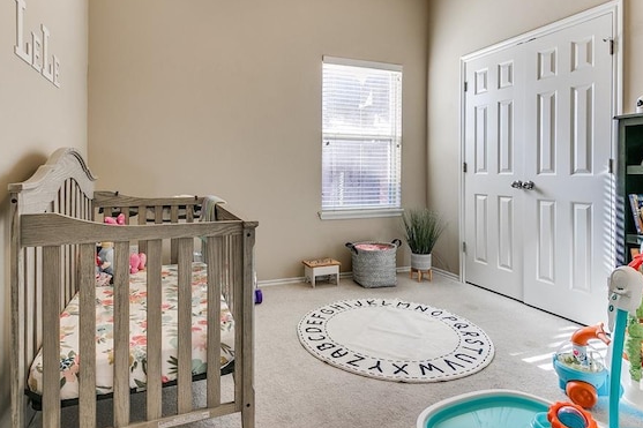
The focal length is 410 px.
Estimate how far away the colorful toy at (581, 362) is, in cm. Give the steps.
Edge pixels: (588, 326), (586, 409)
Real span ≈ 36.5 cm
Span in pixels = √((588 − 586)² + (409 − 326)²) = 83 px
Depth = focal length × real span / span in pixels = 410 × 36.5 / 83 = 180.3 cm
